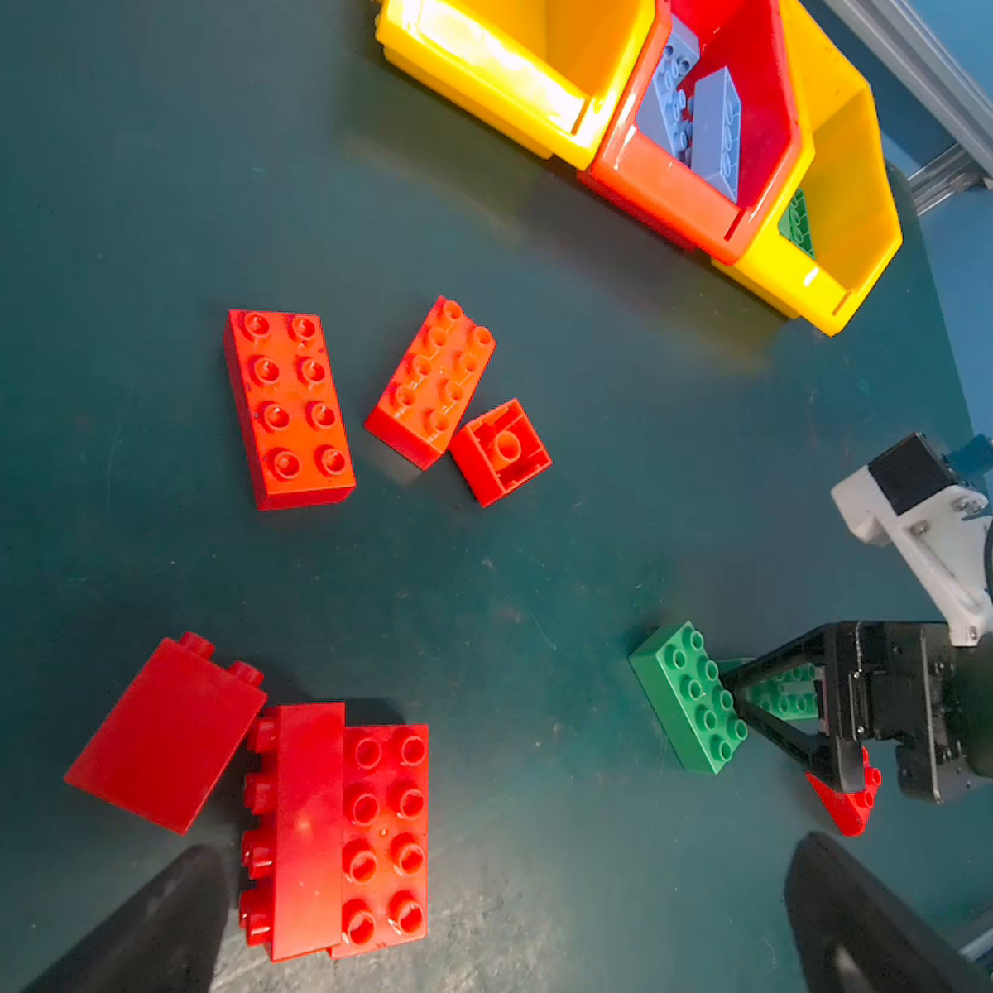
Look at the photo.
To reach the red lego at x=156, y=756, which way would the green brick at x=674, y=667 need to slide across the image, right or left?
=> left
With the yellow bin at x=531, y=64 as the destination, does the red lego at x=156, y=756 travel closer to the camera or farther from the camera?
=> farther
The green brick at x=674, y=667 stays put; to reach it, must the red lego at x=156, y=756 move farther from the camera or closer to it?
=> farther
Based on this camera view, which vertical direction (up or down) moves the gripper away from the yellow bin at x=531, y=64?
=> down
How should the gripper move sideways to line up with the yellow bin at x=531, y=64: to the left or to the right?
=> right
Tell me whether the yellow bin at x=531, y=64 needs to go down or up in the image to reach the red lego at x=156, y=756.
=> down
